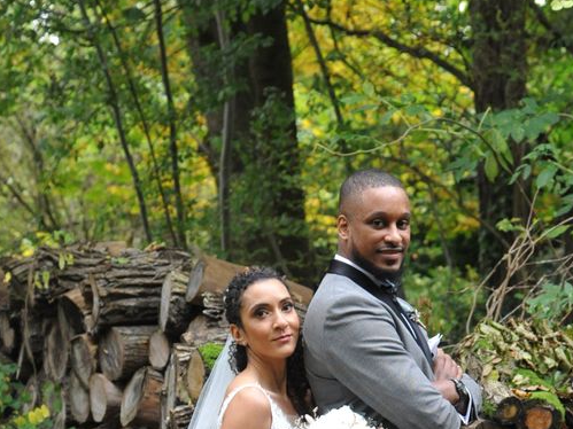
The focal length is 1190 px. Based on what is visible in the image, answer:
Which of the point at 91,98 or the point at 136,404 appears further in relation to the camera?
the point at 91,98

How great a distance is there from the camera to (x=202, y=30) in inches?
460

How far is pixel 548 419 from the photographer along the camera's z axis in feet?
15.1

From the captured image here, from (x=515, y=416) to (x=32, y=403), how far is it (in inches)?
196

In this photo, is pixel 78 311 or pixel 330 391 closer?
pixel 330 391

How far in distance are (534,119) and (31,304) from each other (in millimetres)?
3851

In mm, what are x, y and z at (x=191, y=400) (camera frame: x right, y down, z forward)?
(-445, 870, 5561)

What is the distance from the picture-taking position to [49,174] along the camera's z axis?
38.5 feet

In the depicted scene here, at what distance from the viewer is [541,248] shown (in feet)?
37.4

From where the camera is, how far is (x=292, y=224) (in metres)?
10.5

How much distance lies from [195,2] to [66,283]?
305cm

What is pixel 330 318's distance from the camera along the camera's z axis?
3516 mm

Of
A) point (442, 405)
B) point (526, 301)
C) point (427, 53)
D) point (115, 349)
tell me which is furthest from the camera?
point (427, 53)

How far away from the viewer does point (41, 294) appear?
27.5ft

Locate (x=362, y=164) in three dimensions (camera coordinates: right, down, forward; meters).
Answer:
(0.66, -0.43, 10.37)

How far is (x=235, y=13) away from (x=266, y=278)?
21.9ft

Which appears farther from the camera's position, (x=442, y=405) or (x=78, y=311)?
(x=78, y=311)

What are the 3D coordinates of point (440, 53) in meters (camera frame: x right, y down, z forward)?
(1.46, -1.53, 11.33)

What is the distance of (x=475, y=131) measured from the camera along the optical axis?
6.68 meters

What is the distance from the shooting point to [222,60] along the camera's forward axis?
418 inches

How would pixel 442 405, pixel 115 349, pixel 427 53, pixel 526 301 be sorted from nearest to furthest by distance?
pixel 442 405
pixel 526 301
pixel 115 349
pixel 427 53

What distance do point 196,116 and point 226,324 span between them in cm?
562

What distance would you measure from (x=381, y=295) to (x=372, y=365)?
0.28 m
